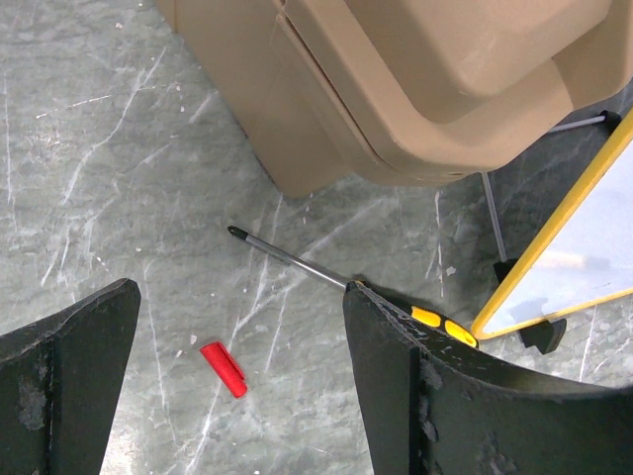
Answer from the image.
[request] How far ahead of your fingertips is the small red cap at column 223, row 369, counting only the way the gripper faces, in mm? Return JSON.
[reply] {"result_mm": 32}
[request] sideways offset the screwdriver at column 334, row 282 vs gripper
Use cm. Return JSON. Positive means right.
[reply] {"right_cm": 6.2}
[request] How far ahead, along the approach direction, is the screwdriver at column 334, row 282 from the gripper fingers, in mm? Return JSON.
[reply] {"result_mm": 93}
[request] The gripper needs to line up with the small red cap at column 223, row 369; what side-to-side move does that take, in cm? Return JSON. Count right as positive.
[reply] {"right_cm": -1.7}
